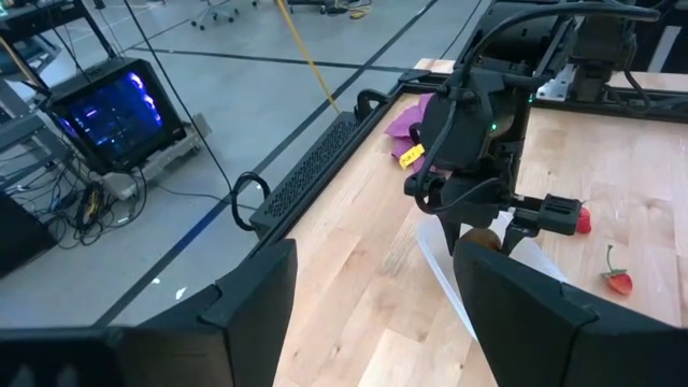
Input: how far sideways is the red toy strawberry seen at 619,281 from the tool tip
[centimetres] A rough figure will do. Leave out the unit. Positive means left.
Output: -30
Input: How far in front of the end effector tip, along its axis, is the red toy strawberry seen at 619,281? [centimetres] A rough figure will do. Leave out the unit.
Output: 24
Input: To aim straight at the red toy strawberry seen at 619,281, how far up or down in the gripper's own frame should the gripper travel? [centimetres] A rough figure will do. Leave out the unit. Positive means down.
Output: 17
